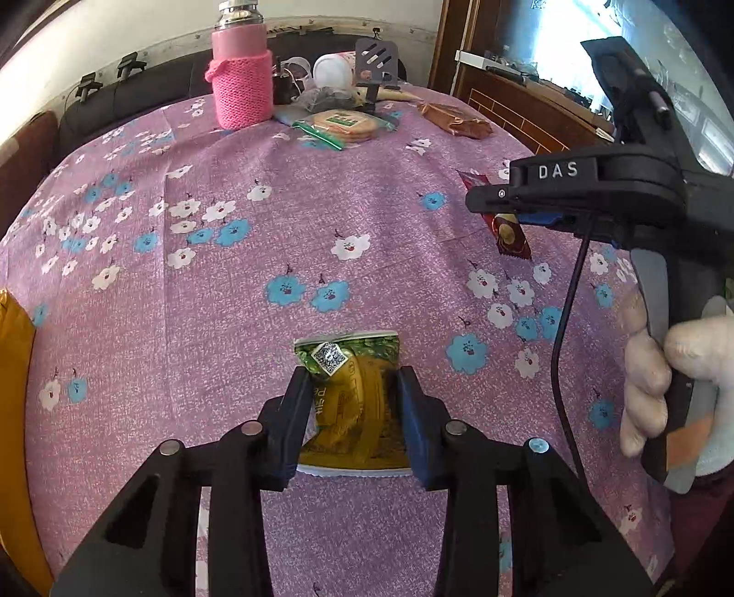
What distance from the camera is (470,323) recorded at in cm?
15.4

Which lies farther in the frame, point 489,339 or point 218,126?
point 218,126

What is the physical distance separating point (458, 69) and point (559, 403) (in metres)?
1.514

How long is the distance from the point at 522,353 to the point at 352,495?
12.2 cm

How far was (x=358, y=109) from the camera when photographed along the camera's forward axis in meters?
0.329

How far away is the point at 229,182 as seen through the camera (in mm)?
213

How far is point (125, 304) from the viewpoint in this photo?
139mm

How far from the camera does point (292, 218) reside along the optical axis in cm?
19.3

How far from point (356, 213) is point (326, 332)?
0.327 ft

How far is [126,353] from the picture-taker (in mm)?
122

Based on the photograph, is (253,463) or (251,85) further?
(251,85)

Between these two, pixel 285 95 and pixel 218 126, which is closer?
pixel 218 126

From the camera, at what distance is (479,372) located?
0.137m

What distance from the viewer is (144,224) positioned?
0.180 m

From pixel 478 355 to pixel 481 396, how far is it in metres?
0.024

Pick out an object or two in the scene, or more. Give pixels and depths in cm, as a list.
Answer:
- green-yellow snack packet (355, 404): 10.5 cm
- worktop (228, 298): 15.0 cm

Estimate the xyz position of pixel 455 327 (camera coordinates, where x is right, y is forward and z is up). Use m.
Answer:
(0.058, 0.152, -0.015)

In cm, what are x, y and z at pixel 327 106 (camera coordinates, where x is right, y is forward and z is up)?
(-3.4, 30.7, 25.6)
